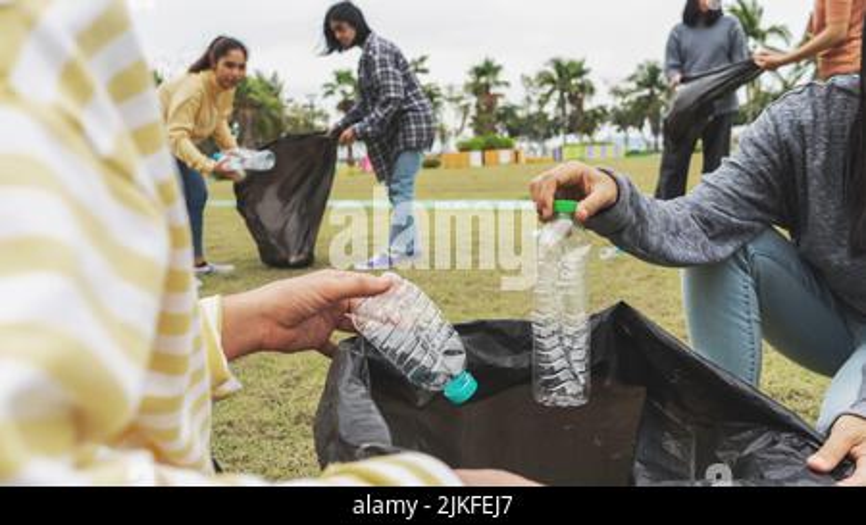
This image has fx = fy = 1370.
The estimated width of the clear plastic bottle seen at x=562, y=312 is 0.06 meters.
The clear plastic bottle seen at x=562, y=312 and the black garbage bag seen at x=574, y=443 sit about 0.17 meters from each other.
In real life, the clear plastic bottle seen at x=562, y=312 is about 0.22 meters long.
